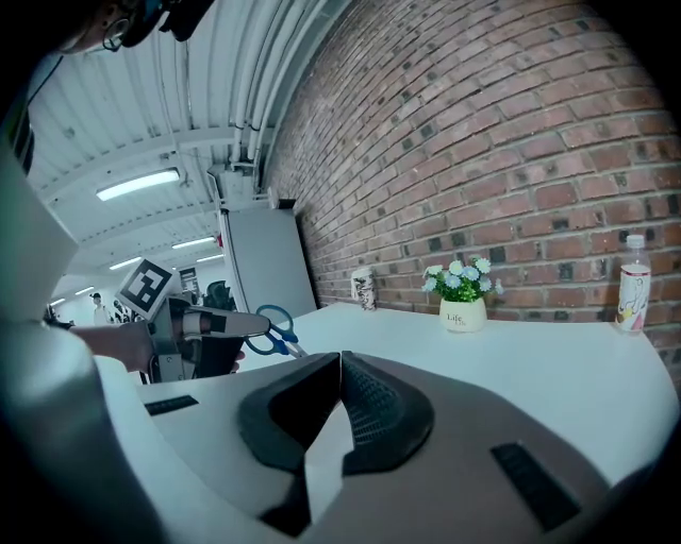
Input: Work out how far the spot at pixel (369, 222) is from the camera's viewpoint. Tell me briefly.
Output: The z-distance from the camera to the spot at pixel (369, 222) is 66.5 cm.
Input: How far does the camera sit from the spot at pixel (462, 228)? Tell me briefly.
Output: The spot at pixel (462, 228) sits 38.0 cm from the camera.
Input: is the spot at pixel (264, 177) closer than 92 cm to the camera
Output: Nope
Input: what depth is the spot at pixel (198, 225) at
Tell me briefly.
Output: The spot at pixel (198, 225) has a depth from the camera of 283.9 cm.
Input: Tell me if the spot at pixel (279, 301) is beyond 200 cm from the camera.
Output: Nope
